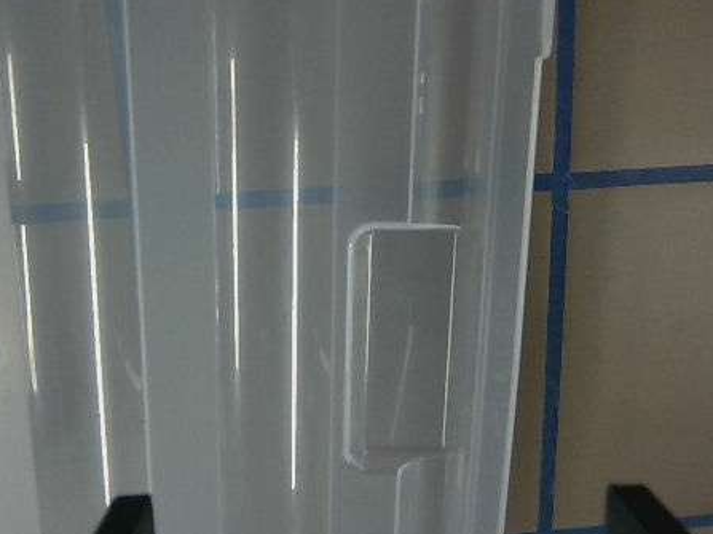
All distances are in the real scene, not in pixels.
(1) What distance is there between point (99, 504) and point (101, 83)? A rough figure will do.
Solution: 0.26 meters
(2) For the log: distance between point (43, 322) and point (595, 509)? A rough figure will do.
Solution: 0.37 meters
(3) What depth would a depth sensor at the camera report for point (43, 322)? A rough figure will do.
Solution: 0.42 meters
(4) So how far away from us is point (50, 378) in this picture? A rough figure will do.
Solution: 0.43 meters
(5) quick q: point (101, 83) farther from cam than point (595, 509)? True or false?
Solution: False
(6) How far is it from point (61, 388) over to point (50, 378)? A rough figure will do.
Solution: 0.01 meters
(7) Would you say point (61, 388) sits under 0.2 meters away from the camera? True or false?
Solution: False
